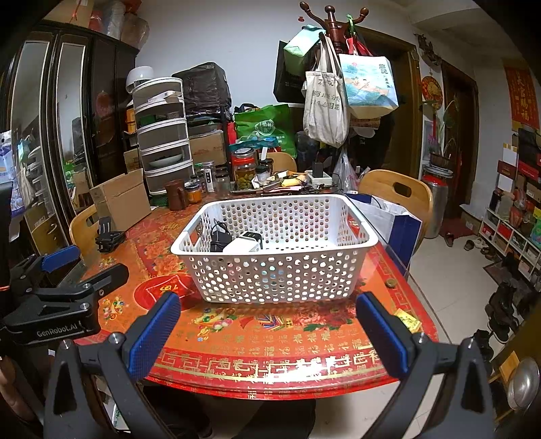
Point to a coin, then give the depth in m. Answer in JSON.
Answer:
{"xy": [391, 283], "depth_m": 0.335}

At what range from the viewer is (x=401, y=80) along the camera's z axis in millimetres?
1464

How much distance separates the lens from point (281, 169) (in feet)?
4.255

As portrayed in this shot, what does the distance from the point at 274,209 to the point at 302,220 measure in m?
0.067

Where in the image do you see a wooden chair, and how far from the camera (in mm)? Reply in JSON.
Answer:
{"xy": [398, 192], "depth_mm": 750}

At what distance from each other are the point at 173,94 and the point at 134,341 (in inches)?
38.37

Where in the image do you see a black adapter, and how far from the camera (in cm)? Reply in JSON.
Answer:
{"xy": [219, 240], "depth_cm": 43.8}

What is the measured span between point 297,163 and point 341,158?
42.8 centimetres

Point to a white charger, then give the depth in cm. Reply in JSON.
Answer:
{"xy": [244, 244], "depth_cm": 41.7}

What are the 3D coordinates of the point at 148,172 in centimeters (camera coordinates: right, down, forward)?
(-56.0, -28.1, 82.9)

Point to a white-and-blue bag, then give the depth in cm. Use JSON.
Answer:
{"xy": [389, 220], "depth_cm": 65.3}

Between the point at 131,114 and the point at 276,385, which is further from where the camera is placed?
the point at 131,114

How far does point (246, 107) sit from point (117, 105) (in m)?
1.068

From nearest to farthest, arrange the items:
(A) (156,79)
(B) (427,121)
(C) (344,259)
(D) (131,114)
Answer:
1. (C) (344,259)
2. (A) (156,79)
3. (D) (131,114)
4. (B) (427,121)

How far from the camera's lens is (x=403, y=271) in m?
0.362

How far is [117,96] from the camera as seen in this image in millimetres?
1019

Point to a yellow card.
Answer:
(408,320)

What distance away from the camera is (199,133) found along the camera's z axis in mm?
1203

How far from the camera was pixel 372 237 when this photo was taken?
27.0 cm

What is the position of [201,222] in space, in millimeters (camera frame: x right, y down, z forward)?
(-136, -20, 407)

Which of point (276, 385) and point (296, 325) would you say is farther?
point (296, 325)

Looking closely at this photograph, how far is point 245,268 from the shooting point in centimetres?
28.5

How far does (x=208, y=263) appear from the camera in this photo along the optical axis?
0.285 meters
